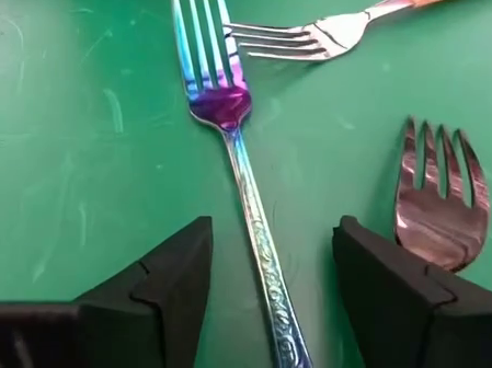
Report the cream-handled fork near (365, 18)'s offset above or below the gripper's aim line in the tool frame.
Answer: up by 64 mm
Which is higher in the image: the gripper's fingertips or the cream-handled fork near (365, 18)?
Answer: the cream-handled fork near (365, 18)
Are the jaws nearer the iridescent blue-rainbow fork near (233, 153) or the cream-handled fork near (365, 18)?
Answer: the iridescent blue-rainbow fork
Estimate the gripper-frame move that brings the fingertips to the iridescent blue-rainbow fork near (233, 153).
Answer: left by 12 mm, then up by 21 mm, then forward by 15 mm
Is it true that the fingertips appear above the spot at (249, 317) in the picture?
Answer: yes
